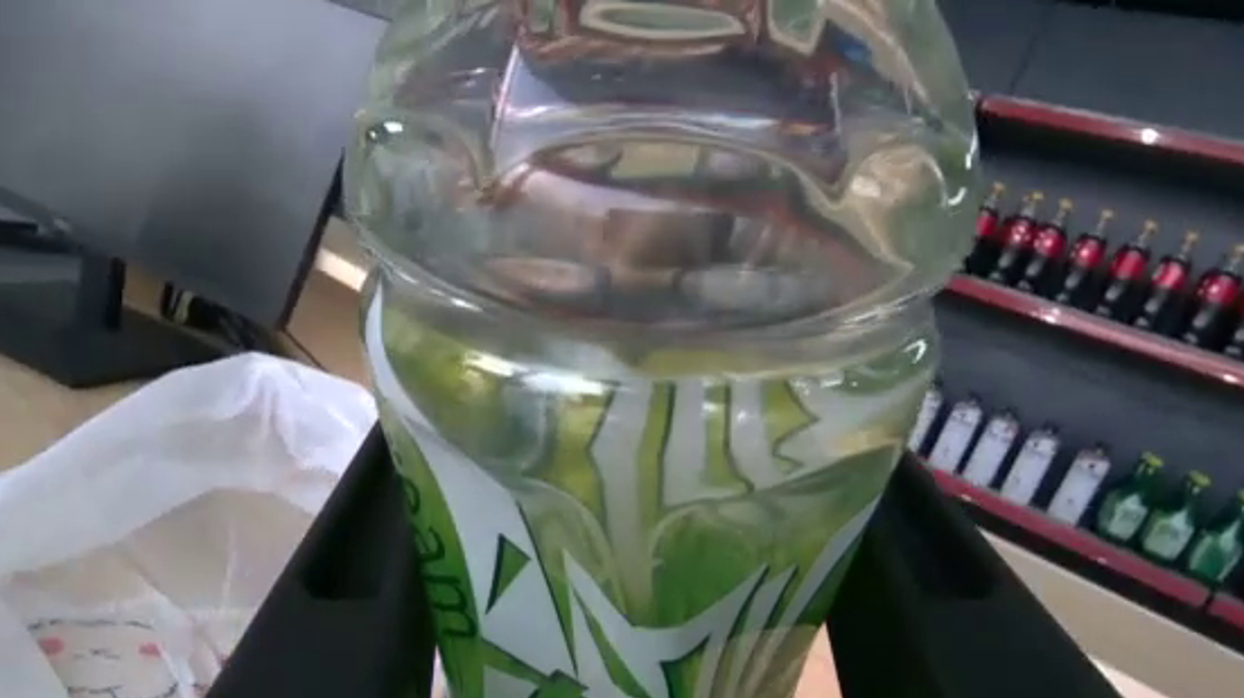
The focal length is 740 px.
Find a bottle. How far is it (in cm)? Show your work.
Location: (1123, 511)
Edge pixels: (1105, 538), (1159, 457)
Span in pixels = √((1159 - 1105)² + (538 - 457)²) = 97 px
Actual span ≈ 18.2 cm
Distance from the camera = focal length · actual span / span in pixels = 740 · 18.2 / 97 = 138.8 cm
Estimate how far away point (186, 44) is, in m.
0.696
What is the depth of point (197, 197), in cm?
68.8
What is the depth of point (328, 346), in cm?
78.0
